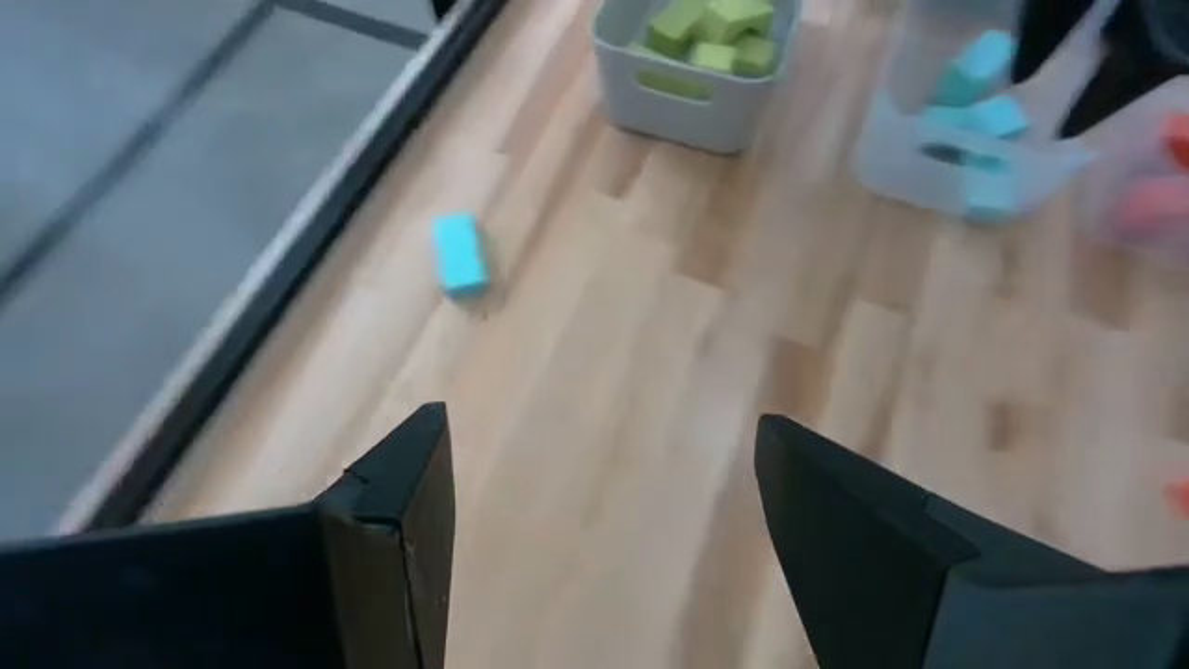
Question: Of the two upright gridlines in a rule-of-thirds overlay, which one, right or left, is more distant from the stray blue block at (996, 114)?
Answer: left

Question: If a flashlight at the cube at (719, 28) were aimed straight at the stray blue block at (996, 114), which way across the photo would its beam point, right or left?
Answer: right

Question: Sweeping the gripper from the image's left edge toward its right edge, which object does it meet first, the cube at (719, 28) or the light blue block at (465, 279)?
Answer: the light blue block

Question: A caption banner slides in from one edge of the photo. From which edge, bottom or top, must it come to cover the stray blue block at (996, 114) before the light blue block at (465, 279)?
Answer: top

